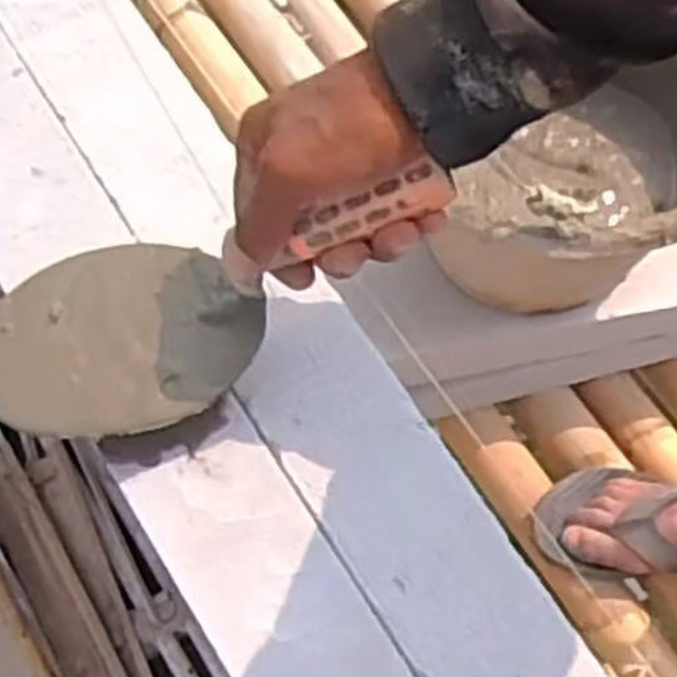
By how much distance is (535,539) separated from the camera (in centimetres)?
95.1

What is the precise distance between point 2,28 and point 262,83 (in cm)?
61.7

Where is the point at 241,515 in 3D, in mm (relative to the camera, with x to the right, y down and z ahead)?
(-47, 87, 489)

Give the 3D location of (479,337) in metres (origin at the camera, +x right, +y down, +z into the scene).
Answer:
(0.126, 0.000, 0.914)

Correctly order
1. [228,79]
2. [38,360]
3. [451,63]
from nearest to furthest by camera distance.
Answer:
1. [451,63]
2. [38,360]
3. [228,79]

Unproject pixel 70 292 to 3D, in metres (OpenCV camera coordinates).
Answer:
(-0.132, -0.022, 0.499)

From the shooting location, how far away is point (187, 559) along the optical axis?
1.571 feet

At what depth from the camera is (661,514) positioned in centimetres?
92.7

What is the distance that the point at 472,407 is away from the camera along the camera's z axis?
101.3cm

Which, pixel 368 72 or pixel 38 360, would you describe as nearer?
pixel 368 72

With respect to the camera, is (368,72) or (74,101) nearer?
(368,72)

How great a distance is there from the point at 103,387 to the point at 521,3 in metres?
0.251

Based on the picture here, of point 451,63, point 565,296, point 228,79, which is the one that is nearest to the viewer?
point 451,63

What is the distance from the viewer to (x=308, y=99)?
1.317ft

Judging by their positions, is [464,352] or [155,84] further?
[464,352]

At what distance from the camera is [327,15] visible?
1.246 m

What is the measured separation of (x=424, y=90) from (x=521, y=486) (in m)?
0.665

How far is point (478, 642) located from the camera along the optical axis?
47.2 centimetres

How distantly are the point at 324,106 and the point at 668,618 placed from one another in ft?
2.441

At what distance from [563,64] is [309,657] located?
0.915 feet

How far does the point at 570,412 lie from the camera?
1.027m

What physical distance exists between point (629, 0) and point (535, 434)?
2.276 ft

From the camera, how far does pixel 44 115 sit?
23.00 inches
